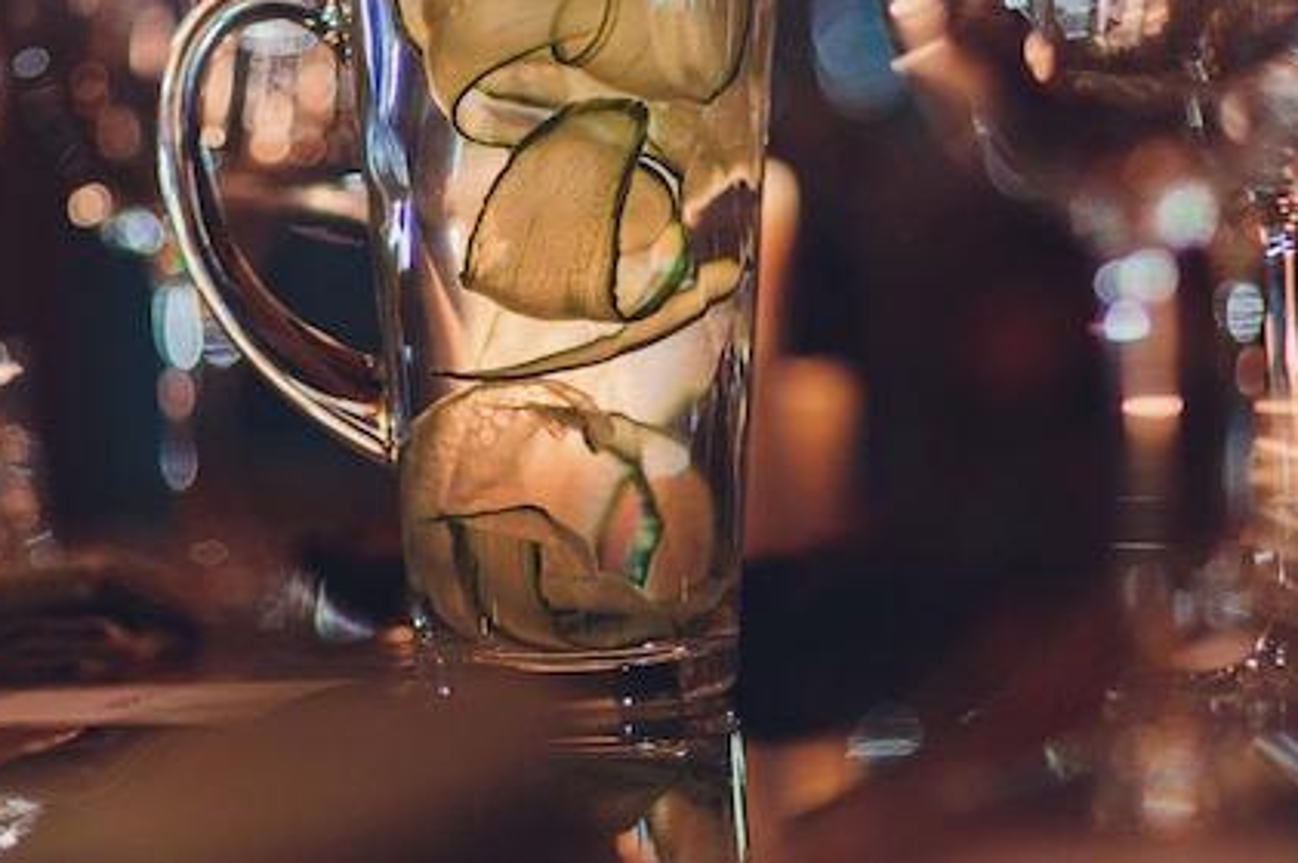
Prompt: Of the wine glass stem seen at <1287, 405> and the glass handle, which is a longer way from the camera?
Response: wine glass stem

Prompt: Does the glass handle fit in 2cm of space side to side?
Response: nope

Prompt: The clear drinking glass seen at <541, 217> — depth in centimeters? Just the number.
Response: 65.9

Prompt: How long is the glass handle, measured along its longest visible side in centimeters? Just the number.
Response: 8.0

